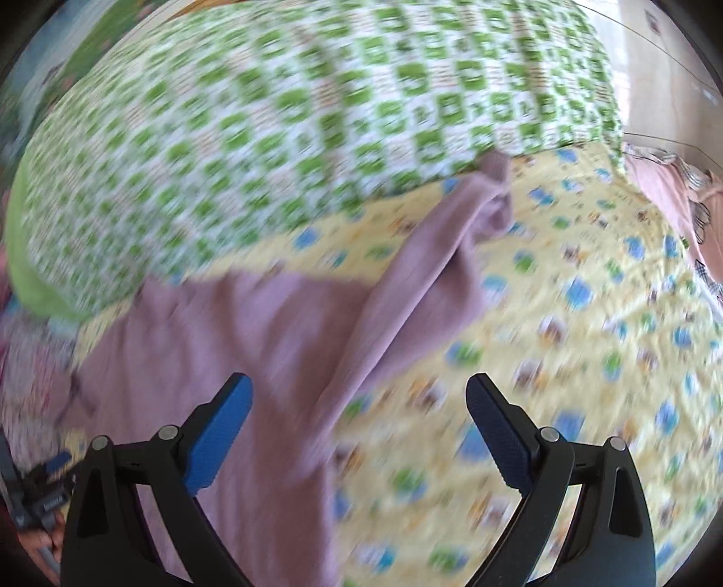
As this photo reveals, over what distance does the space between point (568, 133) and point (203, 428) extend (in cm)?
53.0

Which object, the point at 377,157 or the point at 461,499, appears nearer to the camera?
the point at 461,499

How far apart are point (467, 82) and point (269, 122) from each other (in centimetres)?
25.4

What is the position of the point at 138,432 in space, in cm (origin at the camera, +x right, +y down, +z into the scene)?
(-26.0, 15.9, 22.2)

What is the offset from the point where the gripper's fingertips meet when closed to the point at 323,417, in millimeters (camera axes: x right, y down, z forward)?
(-30, 62, 85)

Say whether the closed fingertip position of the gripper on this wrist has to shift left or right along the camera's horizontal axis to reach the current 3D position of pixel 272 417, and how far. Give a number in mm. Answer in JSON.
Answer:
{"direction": "left", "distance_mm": 79}

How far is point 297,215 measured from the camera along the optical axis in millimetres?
368

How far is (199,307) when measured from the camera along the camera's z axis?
0.324m

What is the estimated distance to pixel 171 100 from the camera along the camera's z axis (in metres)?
0.223

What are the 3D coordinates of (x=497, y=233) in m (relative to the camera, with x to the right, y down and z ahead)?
(0.153, -0.071, 0.274)

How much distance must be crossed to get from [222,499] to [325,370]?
179mm

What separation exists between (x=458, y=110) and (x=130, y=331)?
0.571m

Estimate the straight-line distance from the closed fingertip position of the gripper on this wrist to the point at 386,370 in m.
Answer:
0.112

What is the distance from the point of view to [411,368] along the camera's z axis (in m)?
0.230

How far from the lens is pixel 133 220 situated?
311 mm

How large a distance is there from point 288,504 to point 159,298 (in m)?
0.334

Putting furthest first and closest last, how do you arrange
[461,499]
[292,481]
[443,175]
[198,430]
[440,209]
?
[443,175], [440,209], [292,481], [461,499], [198,430]

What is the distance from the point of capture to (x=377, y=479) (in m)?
0.187

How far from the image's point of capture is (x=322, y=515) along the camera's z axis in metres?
0.167

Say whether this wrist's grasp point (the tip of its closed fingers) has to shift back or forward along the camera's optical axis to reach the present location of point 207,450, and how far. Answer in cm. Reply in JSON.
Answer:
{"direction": "back", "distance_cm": 6.2}

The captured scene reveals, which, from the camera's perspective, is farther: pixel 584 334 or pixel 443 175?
pixel 443 175

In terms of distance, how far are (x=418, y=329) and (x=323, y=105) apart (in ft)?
0.909

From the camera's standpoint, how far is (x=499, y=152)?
303 mm

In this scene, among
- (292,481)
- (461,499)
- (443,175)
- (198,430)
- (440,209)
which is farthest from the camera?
(443,175)

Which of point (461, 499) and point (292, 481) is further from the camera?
point (292, 481)

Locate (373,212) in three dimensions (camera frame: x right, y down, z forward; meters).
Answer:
(0.019, -0.108, 0.342)

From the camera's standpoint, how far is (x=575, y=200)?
264 millimetres
